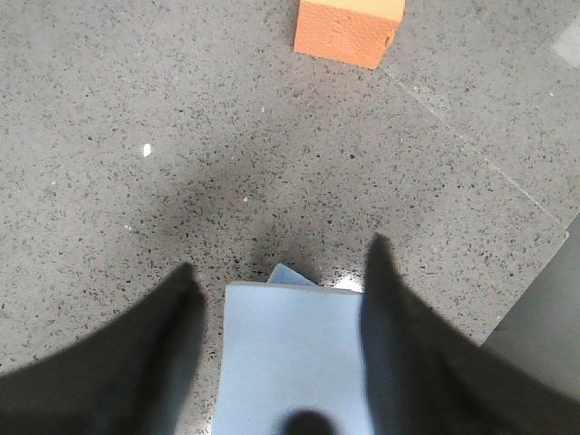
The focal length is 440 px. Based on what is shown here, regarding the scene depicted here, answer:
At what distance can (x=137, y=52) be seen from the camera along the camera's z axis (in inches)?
12.10

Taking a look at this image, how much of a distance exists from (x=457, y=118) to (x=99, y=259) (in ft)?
0.840

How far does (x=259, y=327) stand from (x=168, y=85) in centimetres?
20.1

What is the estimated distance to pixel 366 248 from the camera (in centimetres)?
29.1

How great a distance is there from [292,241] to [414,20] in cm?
18.2

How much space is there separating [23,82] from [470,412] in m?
0.329

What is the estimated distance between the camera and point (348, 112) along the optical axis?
30.7 centimetres

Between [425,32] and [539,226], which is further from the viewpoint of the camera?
[425,32]

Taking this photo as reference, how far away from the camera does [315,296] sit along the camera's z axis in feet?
0.544

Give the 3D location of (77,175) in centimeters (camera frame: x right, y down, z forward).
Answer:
(-13.9, -1.4, 29.1)

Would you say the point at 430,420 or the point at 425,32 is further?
the point at 425,32

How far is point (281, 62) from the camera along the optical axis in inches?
12.23

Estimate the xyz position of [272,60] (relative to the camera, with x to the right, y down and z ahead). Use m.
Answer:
(-0.013, -0.096, 0.311)

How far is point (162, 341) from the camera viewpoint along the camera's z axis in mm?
90

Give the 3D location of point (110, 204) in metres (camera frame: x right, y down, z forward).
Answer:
(-0.117, 0.005, 0.289)

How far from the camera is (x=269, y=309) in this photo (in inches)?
6.50

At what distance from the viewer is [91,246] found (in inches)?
11.16

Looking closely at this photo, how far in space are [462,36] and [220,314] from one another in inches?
10.04

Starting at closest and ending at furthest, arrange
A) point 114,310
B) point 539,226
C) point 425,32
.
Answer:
point 114,310 < point 539,226 < point 425,32

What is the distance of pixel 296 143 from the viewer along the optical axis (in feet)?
0.989

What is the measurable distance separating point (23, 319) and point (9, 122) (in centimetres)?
12.7

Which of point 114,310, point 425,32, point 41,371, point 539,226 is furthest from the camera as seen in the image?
point 425,32

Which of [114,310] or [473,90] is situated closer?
[114,310]
